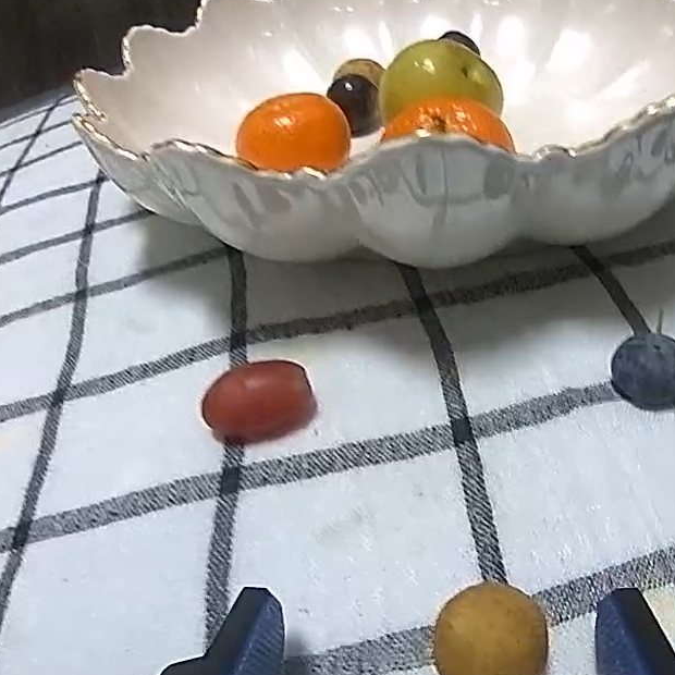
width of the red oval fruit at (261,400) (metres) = 0.02
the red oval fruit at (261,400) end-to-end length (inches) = 1
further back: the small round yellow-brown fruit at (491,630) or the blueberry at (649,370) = blueberry
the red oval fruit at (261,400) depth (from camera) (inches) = 7
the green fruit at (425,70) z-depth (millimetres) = 220
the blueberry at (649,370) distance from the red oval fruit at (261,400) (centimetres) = 10
